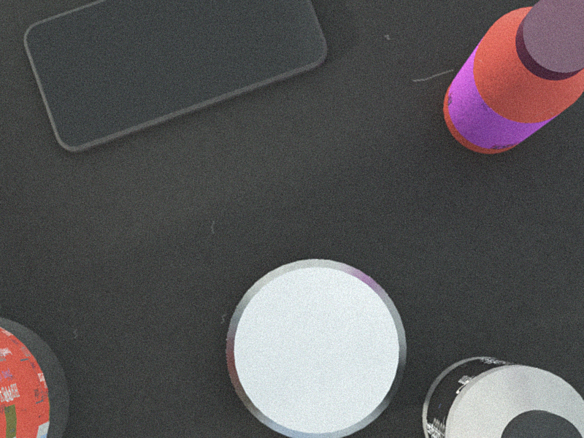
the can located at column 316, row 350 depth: 0.47 m
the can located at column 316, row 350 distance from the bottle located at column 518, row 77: 0.16 m
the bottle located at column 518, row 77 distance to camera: 0.39 m
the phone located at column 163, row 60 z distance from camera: 0.51 m
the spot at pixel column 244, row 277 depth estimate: 0.50 m
